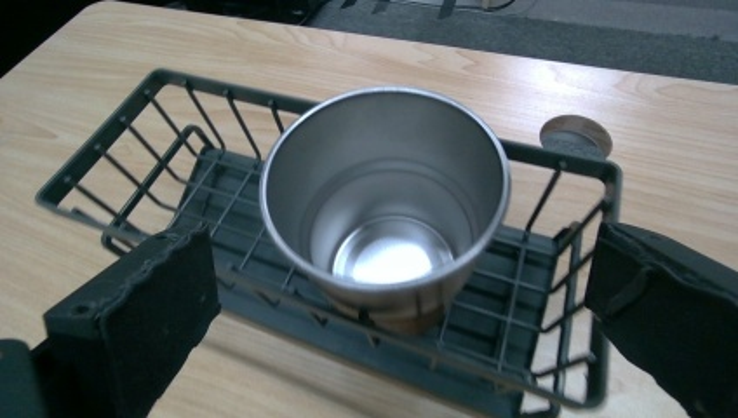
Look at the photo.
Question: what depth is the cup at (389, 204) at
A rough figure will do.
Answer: 18 centimeters

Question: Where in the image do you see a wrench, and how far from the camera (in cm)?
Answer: no wrench visible

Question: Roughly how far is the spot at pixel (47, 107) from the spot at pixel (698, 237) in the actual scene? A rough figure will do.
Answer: 54 centimeters

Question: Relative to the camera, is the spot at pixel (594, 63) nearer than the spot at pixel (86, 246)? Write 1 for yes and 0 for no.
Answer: 0

